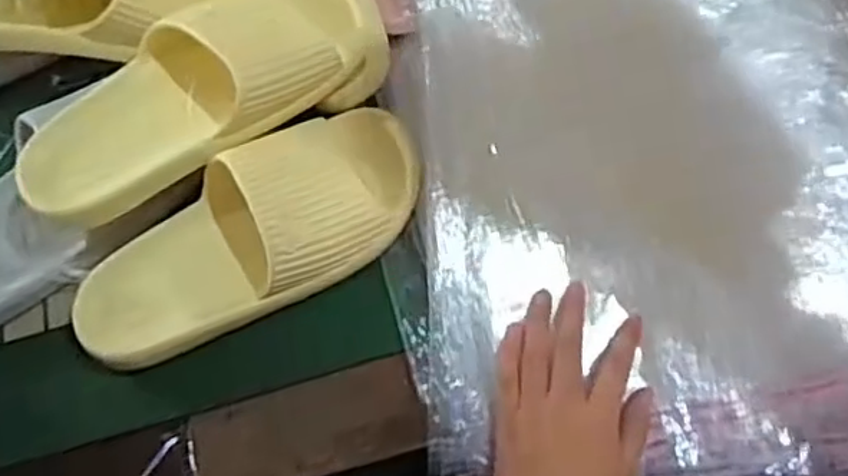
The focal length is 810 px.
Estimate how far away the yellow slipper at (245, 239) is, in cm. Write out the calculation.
Edge pixels: (71, 311), (416, 157)
Physical size across the view: about 25.9 cm
Apparent size = sqrt((416 - 71)^2 + (311 - 157)^2) = 378 px
Distance from the camera = focal length * physical size / apparent size = 810 * 25.9 / 378 = 55.5 cm
